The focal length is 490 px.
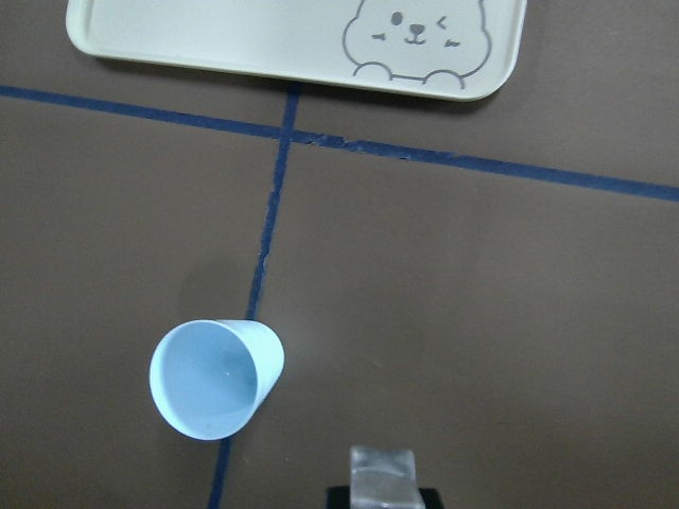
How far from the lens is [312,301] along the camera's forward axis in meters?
0.385

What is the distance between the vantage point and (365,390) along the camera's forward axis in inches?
14.75

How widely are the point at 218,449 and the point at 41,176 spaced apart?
286 millimetres

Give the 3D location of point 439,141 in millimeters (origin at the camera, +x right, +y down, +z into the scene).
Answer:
(74, -84, 368)

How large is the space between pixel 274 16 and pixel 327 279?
217 mm

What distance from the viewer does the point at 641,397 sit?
0.336 meters

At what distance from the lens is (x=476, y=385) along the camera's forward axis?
1.176 feet

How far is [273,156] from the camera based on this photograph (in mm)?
395

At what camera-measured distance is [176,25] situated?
16.27 inches

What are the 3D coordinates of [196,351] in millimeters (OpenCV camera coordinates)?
(-106, 72, 360)

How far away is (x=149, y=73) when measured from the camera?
0.419 m

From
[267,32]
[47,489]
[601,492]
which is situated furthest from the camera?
[47,489]

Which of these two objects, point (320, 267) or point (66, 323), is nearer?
point (320, 267)

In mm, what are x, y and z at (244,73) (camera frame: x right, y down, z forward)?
(-78, -145, 395)

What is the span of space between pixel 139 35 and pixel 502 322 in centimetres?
38.0

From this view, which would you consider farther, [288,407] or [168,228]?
[168,228]

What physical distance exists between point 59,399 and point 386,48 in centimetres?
40.4

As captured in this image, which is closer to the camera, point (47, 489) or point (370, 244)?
point (370, 244)

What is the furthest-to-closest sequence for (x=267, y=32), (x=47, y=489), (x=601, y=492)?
1. (x=47, y=489)
2. (x=267, y=32)
3. (x=601, y=492)

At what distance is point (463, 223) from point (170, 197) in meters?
0.240

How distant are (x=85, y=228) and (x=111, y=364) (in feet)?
0.394

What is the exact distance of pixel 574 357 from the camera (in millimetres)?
345

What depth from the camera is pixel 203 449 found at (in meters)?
0.399
